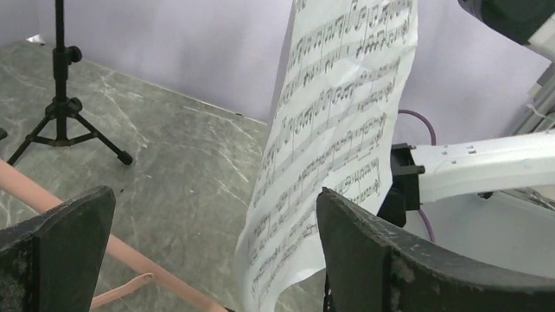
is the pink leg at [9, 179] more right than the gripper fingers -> no
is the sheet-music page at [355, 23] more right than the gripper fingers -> yes
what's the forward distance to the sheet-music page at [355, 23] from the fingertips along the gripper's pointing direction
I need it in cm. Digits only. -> 11.3
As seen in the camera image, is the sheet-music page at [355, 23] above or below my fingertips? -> above
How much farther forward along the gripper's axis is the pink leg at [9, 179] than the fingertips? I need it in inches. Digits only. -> 1.4
